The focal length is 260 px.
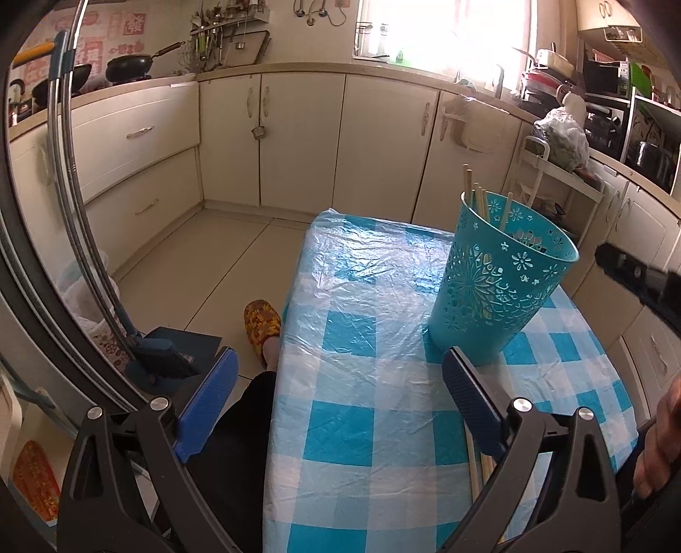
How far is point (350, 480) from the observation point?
0.156 m

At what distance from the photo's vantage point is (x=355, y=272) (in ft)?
1.165

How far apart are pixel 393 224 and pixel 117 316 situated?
567 millimetres

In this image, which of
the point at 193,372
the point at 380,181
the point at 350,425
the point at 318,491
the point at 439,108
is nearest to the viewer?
the point at 318,491

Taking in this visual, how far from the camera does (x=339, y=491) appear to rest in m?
0.148

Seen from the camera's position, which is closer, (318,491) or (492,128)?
(318,491)

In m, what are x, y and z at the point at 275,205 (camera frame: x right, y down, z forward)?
(-0.313, -0.351, 1.239)

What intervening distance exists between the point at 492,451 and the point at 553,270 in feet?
0.542

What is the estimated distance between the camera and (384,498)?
0.474 feet

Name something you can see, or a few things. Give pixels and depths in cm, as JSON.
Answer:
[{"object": "table", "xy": [362, 298], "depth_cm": 32.1}, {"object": "teal cut-out basket", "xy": [498, 281], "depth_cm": 18.2}]

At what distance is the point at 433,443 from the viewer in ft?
0.605

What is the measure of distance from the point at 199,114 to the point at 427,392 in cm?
139.0

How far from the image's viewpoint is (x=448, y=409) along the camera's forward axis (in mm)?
213

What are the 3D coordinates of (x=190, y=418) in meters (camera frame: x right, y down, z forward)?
(-0.046, 0.044, 0.063)

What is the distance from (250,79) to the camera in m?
0.842

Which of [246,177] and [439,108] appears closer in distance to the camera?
[439,108]

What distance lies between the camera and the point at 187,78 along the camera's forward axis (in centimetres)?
77.8

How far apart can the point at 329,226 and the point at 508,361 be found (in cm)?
34.1
